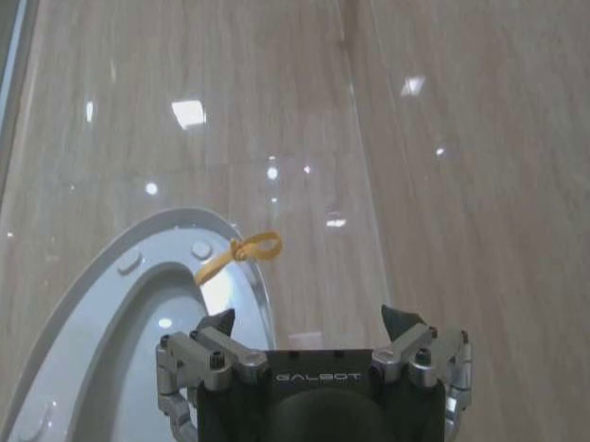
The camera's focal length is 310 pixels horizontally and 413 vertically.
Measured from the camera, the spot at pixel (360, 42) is 87.0cm away.
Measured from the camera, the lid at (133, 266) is 53.2cm away.
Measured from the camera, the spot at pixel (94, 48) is 102.2cm away.
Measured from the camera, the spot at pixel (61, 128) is 93.0cm away.
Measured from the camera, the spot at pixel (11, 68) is 97.4cm away.
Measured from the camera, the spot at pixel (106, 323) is 48.4cm away.
